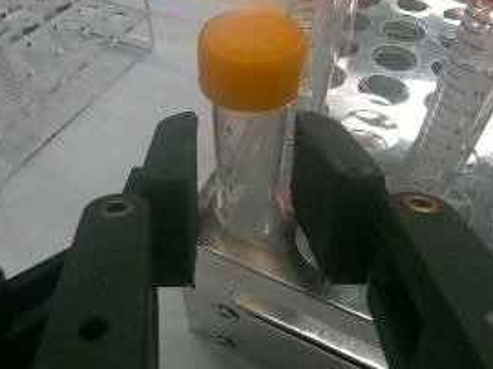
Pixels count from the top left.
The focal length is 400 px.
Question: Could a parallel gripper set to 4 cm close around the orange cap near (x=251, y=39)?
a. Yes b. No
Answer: a.

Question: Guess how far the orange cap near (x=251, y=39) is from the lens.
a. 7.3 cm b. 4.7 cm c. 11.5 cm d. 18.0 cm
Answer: a.

